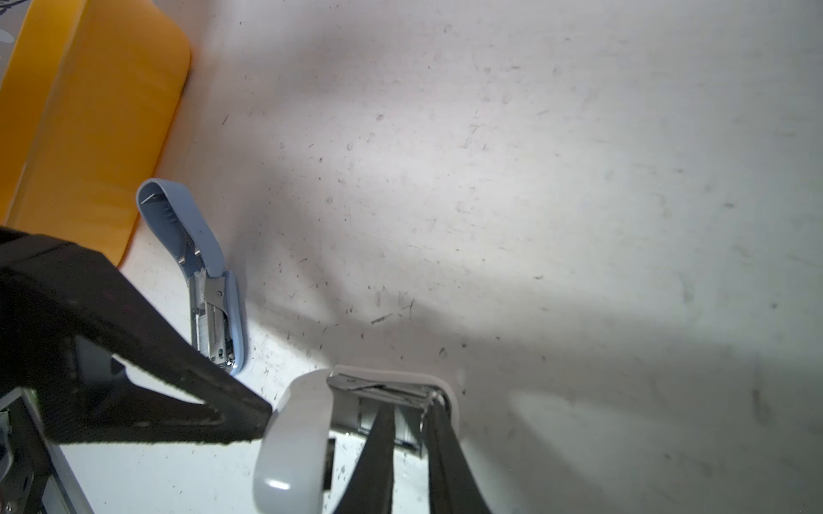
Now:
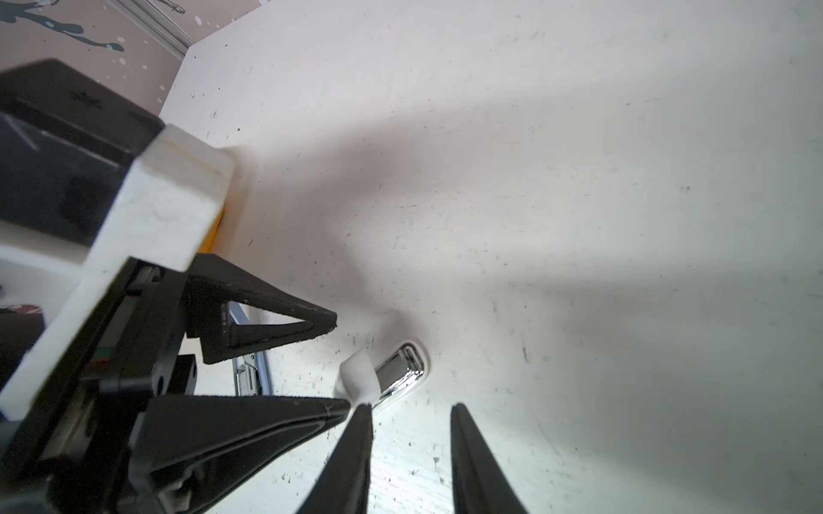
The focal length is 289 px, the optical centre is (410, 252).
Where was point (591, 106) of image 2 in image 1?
out of view
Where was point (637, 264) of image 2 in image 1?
out of view
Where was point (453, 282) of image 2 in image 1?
[588, 227]
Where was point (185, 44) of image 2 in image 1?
out of view
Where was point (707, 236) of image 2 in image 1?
out of view
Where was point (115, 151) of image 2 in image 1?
moved
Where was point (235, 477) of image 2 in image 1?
moved
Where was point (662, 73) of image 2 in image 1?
out of view
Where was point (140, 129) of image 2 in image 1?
moved
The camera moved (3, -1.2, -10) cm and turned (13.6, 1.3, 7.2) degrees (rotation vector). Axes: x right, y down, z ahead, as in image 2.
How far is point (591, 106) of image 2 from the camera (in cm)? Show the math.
Match in image 1: out of view, so can't triangulate
Estimated depth: about 19.6 cm
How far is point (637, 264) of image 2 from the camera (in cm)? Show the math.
Match in image 1: out of view, so can't triangulate
Estimated depth: about 15.9 cm
